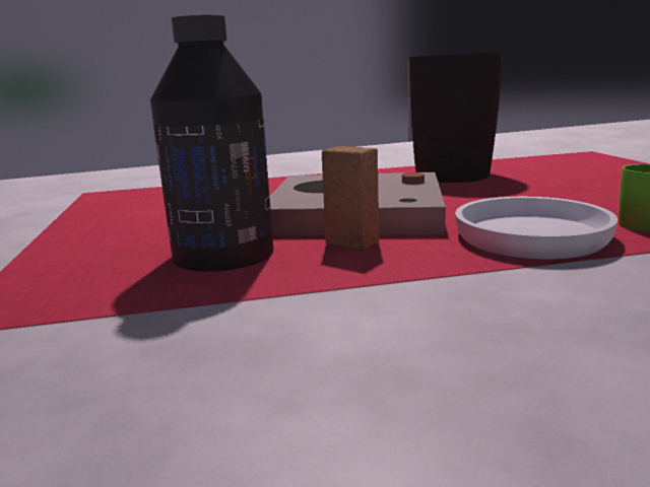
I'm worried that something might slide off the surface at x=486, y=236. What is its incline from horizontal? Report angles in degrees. 84
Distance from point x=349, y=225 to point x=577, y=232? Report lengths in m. 0.132
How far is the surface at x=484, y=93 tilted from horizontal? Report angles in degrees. 88
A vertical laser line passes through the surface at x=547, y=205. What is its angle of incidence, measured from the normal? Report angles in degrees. 83
